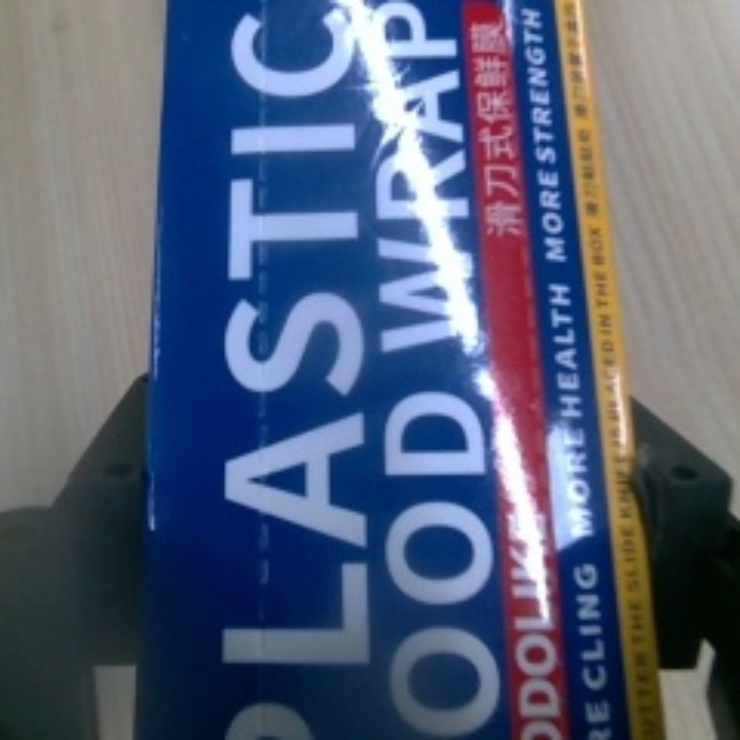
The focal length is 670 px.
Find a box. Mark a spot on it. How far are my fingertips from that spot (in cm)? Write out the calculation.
Where the fingertips would meet: at (360, 408), depth ~ 11.2 cm
Box: at (396, 578), depth ~ 5.8 cm
Forward = object depth - fingertip depth = 5.8 - 11.2 = -5.4 cm
Right of the fingertips ~ -0.1 cm
Down from the fingertips ~ 1.2 cm
Straight-line distance = sqrt(forward**2 + right**2 + down**2) = sqrt((-5.4)**2 + (-0.1)**2 + 1.2**2) = 5.5 cm
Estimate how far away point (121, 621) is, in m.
0.068
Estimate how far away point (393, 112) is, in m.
0.066
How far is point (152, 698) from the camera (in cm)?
5.7
